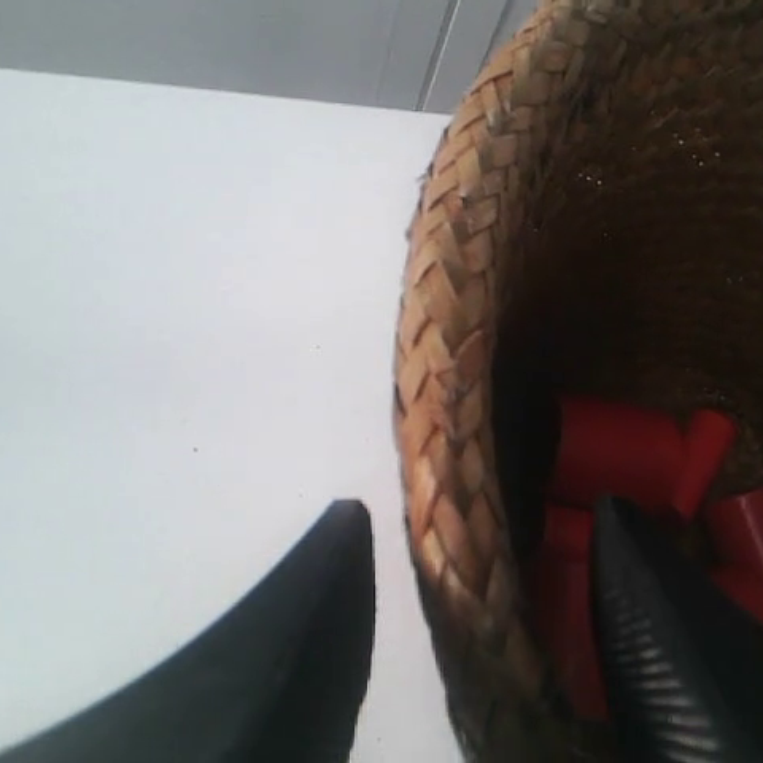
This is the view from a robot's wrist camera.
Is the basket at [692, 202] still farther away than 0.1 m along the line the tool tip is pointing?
yes

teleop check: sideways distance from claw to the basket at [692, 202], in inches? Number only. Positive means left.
-3

